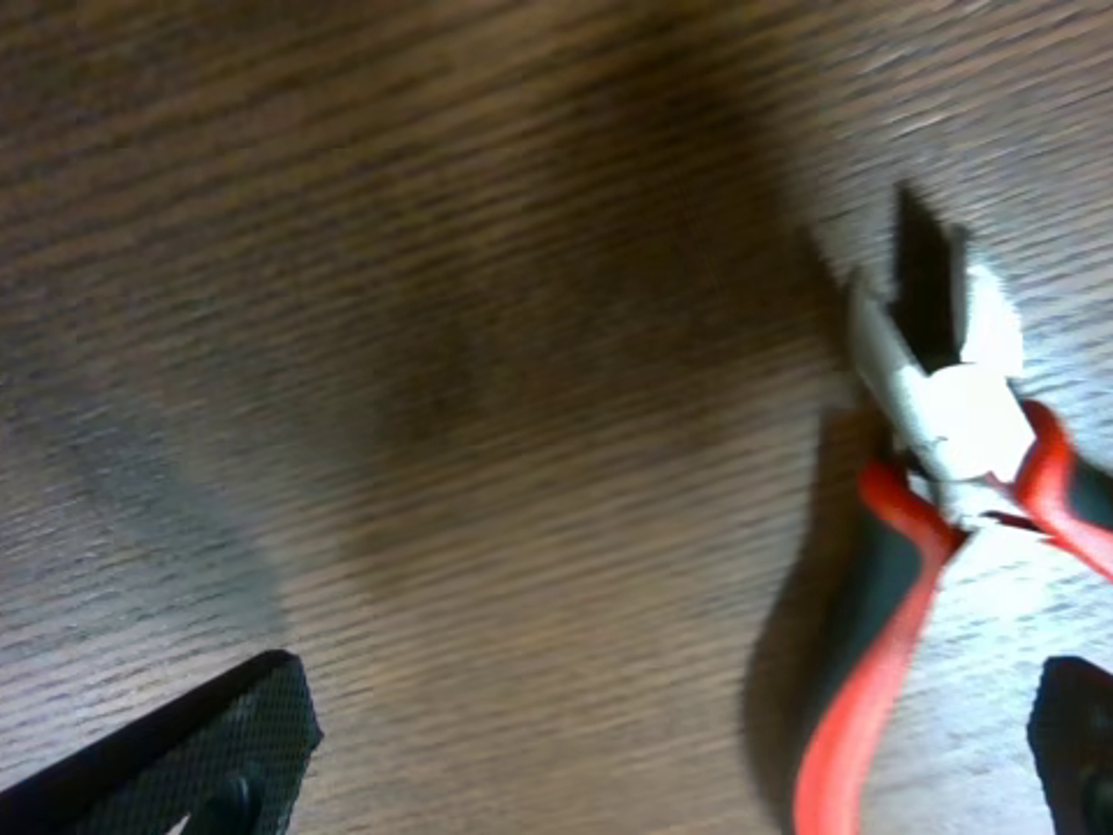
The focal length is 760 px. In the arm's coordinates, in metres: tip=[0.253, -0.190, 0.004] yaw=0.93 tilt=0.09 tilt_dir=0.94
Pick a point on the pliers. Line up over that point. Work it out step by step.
Pliers: pixel (981, 467)
Where the gripper would land: (652, 614)
Offset right in the image ≈ 0.039 m
Offset up in the image ≈ 0.028 m
Image right, in the arm's axes = (cos(yaw), sin(yaw)) = (cos(0.93), sin(0.93)) = (0.598, 0.802)
Image up, in the arm's axes = (-sin(yaw), cos(yaw)) = (-0.802, 0.598)
Move = offset right × image right + offset up × image up = 0.039 × (0.598, 0.802) + 0.028 × (-0.802, 0.598) = (0.001, 0.048) m
New position = tip + move = (0.253, -0.190) + (0.001, 0.048) = (0.254, -0.142) m
Distance to move = √(0.001² + 0.048²) = 0.048 m
Lined up before moving (within 0.02 m)? 0.048 ≥ 0.02, so no
